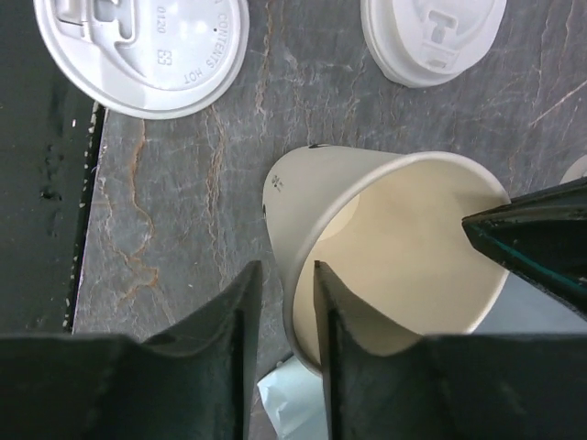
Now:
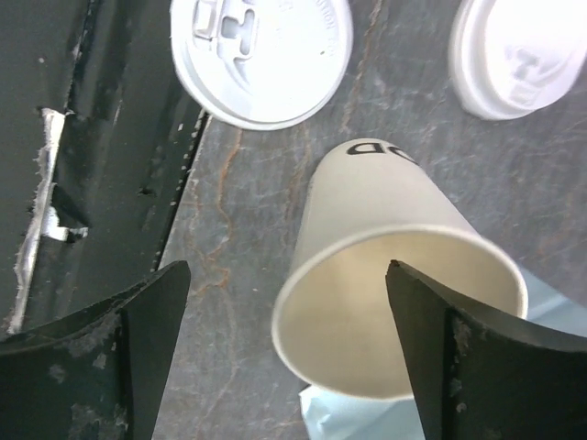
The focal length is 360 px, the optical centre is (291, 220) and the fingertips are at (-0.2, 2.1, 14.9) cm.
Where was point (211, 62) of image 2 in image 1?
[86, 49]
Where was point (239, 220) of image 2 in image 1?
[160, 216]
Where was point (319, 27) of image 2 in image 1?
[206, 3]
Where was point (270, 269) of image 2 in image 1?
[202, 262]
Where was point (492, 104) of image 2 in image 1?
[413, 71]
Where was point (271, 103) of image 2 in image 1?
[167, 88]
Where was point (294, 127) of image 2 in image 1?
[203, 113]
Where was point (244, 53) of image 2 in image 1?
[125, 37]
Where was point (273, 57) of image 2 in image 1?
[160, 38]
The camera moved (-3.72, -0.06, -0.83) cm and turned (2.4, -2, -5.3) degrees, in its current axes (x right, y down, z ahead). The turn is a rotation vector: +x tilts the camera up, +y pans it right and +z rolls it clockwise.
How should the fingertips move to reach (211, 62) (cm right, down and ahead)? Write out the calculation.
Same point in image 1: (86, 49)
Lens distortion: small
Corrected for the turn = (86, 49) rotated by (-2.4, 2, 5.3) degrees = (121, 53)
Parallax in x = 121 - 211 = -90 px
Pixels from centre = 121 - 291 = -170 px
Depth = (focal length * move right - pixels from centre * move ahead) / parallax = (360 * (-3.72) - (-170) * (-0.83)) / (-90) = (-1339.2 - 141.1) / (-90) = -1480.3 / (-90) = 16.4 cm
Right of the camera = (x - centre x) * depth / focal length = (211 - 291) * 16.4 / 360 = -3.6 cm
Down from the camera = (y - centre y) * depth / focal length = (62 - 220) * 16.4 / 360 = -7.2 cm
Offset = (right, down, depth) - fingertips = (-3.6, -7.2, 16.4) - (-0.2, 2.1, 14.9) = (-3.4, -9.3, 1.5) cm
If I closed now, would that point be between the fingertips? no
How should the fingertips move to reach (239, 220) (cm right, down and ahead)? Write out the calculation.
Same point in image 1: (160, 216)
Lens distortion: small
Corrected for the turn = (160, 216) rotated by (-2.4, 2, 5.3) degrees = (174, 220)
Parallax in x = 174 - 239 = -65 px
Pixels from centre = 174 - 291 = -117 px
Depth = (focal length * move right - pixels from centre * move ahead) / parallax = (360 * (-3.72) - (-117) * (-0.83)) / (-65) = (-1339.2 - 97.11) / (-65) = -1436.31 / (-65) = 22.1 cm
Right of the camera = (x - centre x) * depth / focal length = (239 - 291) * 22.1 / 360 = -3.2 cm
Down from the camera = (y - centre y) * depth / focal length = (220 - 220) * 22.1 / 360 = 0.0 cm
Offset = (right, down, depth) - fingertips = (-3.2, 0.0, 22.1) - (-0.2, 2.1, 14.9) = (-3.0, -2.1, 7.2) cm
If I closed now, would that point be between the fingertips? no
